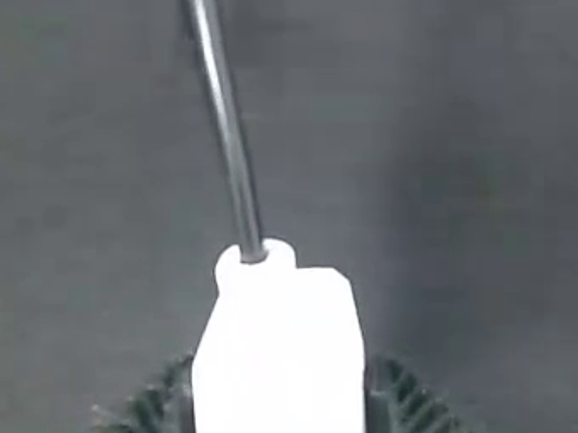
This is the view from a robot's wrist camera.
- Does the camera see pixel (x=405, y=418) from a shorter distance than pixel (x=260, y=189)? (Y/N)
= Y
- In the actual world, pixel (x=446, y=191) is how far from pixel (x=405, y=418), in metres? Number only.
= 0.063
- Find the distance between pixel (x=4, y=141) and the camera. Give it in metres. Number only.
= 0.154
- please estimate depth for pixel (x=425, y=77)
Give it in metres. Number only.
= 0.154
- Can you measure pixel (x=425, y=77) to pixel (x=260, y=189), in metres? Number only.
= 0.040
